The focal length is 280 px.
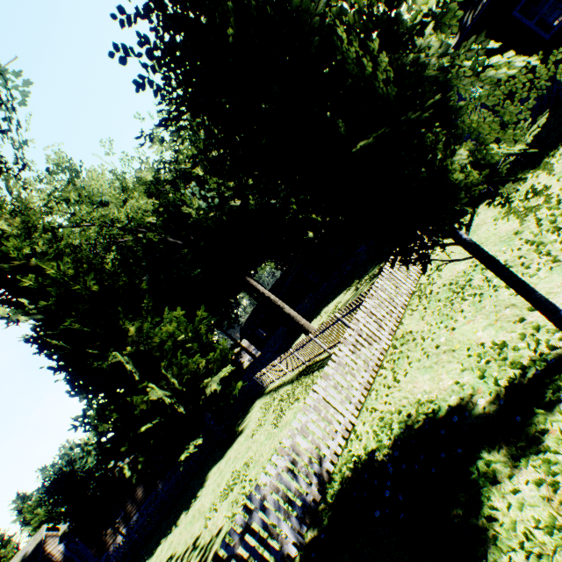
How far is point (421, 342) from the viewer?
680cm

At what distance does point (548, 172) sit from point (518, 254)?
3212 millimetres

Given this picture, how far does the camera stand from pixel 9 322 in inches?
629

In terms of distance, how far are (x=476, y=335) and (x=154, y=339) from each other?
52.9 feet

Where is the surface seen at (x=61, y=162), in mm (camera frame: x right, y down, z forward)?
(-12507, -6765, 15977)

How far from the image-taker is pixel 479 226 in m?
8.75

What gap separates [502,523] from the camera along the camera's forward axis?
9.34 feet

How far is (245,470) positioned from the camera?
11219 millimetres

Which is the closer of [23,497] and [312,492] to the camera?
[312,492]

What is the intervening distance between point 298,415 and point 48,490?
2367 cm

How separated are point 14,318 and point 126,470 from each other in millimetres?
10893

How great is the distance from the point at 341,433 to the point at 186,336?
14289mm

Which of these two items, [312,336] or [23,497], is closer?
[312,336]

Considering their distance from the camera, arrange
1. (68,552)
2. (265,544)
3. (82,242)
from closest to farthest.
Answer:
(265,544), (82,242), (68,552)

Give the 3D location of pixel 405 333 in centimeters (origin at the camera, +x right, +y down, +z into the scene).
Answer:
(348, 146, 788)

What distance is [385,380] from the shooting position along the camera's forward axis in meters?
6.95

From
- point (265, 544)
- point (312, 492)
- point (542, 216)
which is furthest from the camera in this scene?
point (542, 216)

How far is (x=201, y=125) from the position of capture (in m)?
2.38

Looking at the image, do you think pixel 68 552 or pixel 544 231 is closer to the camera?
pixel 544 231

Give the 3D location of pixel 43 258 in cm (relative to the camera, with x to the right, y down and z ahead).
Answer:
(-1478, -139, 1748)

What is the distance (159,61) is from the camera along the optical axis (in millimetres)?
2213

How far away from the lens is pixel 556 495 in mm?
2672

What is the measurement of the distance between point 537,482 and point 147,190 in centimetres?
2483
